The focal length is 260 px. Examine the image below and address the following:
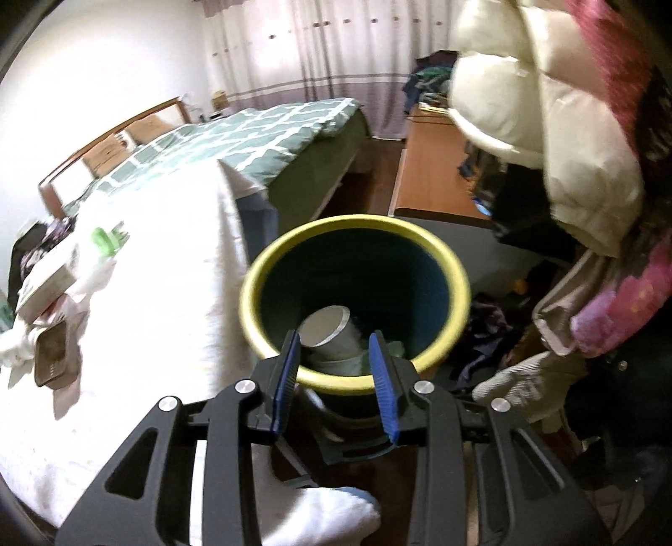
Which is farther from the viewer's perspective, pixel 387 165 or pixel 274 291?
pixel 387 165

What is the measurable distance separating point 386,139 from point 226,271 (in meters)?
2.835

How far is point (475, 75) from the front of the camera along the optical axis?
21.3cm

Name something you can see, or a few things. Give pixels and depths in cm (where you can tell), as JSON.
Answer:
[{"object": "yellow-rimmed bin", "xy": [357, 227], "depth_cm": 33.4}, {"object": "box", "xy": [46, 277]}, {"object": "brown tray", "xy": [53, 353]}, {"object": "overexposed table", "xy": [168, 294], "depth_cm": 20.6}, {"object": "paper cup", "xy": [327, 332], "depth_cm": 35.5}]

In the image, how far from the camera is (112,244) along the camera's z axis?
273 millimetres

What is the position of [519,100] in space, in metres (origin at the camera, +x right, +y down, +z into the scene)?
(0.186, -0.175, 0.162)

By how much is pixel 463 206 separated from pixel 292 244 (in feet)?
1.439

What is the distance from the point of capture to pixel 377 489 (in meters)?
0.591

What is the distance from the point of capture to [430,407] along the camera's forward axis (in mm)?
66

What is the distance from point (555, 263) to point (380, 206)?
1381mm

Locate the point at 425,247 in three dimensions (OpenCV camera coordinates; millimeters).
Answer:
(110, -33, 294)

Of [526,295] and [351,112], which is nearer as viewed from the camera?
[526,295]

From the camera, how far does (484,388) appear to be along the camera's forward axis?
15.39 inches

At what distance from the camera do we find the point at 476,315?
62.4 cm

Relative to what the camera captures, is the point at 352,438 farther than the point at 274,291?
Yes

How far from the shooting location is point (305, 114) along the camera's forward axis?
143.1 cm

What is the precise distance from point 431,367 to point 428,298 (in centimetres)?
13.3

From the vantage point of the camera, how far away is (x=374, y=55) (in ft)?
6.199
